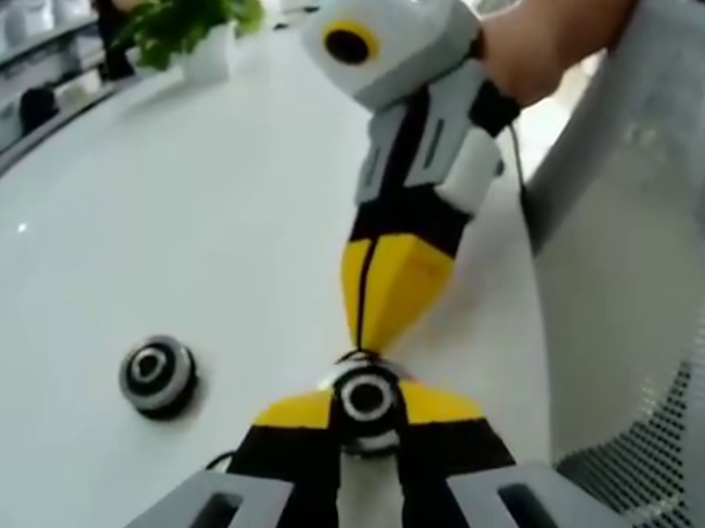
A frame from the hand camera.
Compute the norm of the vector from point [80, 192] to the metal wheel at [367, 401]. Report lengths in centimetres.
44.9 centimetres.
I'm checking: the metal wheel at [367, 401] further than 7 centimetres from the camera? Write 1 for yes and 0 for no.
1
Estimate the camera's range to point [595, 201]. Report lengths in centimetres.
150.4 centimetres.
Depth to point [204, 475], please. Report lengths in centimetres.
6.4 centimetres.
What's the distance to point [80, 192] from the camera position? Report lengths in centimetres.
34.4 centimetres.
Nearer to camera: point [422, 377], or point [189, 251]?
Point [422, 377].
Looking at this photo, what's the depth of point [94, 307]? Report lengths in centimetres.
19.7 centimetres.
Let me know the depth of point [89, 236]. Report lengths in centimetres.
26.5 centimetres.
